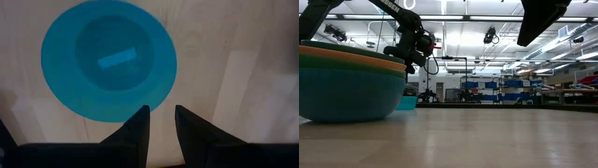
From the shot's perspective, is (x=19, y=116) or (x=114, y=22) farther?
(x=19, y=116)

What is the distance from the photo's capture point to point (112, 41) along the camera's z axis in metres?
0.17

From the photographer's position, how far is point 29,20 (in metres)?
0.15

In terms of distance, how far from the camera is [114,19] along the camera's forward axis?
0.15m

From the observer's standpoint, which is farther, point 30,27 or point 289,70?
point 289,70

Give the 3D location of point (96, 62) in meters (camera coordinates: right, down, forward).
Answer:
(-0.062, -0.026, 0.174)

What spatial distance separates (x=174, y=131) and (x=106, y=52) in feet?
0.54

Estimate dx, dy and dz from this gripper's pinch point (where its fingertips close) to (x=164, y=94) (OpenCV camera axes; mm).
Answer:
(6, -9, 58)

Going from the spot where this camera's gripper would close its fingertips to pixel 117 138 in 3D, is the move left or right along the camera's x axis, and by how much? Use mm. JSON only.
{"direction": "left", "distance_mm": 23}

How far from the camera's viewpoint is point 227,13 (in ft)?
0.56

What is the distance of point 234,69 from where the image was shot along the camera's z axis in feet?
0.69

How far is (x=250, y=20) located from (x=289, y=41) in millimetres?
72

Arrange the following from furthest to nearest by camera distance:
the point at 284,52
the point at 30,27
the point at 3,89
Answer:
1. the point at 284,52
2. the point at 3,89
3. the point at 30,27

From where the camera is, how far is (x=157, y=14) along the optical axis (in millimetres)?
160

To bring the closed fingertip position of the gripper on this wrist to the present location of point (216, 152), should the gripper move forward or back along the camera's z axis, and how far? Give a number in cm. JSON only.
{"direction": "back", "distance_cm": 5.7}

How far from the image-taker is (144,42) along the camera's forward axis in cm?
17.1

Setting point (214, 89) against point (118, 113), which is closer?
point (118, 113)

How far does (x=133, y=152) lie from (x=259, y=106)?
0.28 m

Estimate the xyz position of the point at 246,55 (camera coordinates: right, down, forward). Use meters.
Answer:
(0.128, -0.040, 0.200)

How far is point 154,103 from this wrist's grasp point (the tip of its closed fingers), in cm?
5.8

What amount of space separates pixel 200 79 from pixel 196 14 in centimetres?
8.3

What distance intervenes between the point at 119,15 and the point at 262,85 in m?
0.23

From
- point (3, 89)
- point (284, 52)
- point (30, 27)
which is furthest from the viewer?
point (284, 52)

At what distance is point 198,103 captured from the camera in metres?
0.23

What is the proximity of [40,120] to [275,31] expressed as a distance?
0.33 meters

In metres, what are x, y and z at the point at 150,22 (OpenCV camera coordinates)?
(0.000, -0.067, 0.162)

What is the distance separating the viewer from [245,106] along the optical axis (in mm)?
246
